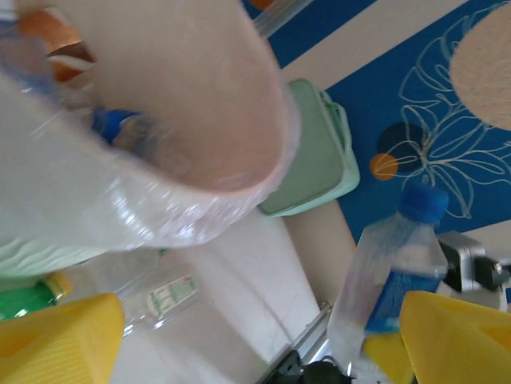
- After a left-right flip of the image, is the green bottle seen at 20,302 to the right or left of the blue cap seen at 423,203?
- Right
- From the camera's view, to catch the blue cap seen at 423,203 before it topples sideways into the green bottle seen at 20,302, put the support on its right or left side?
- Left
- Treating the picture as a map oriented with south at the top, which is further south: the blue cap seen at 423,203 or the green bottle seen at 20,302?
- The blue cap
